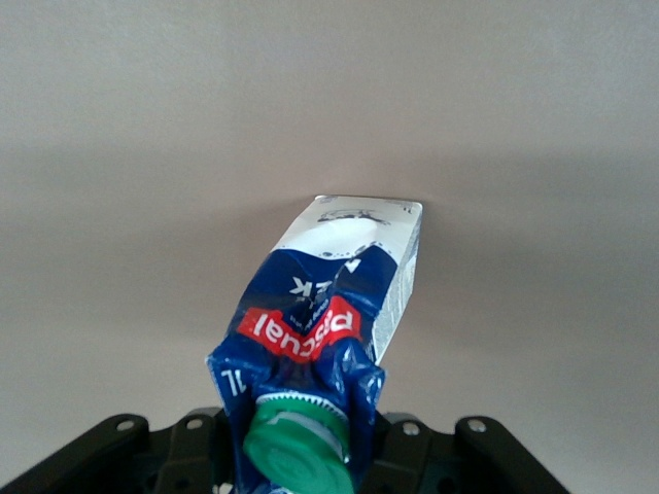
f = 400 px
How far away does point <167, 338> sit from the point where this was shot?
approximately 34.6 centimetres
How far is point <439, 388> from me, looking through this camera?
approximately 34.5 centimetres
What's the range from the camera to point <581, 146>?
approximately 26.3 centimetres
Distance between point <279, 135> and point <620, 369> please
approximately 33.0 centimetres
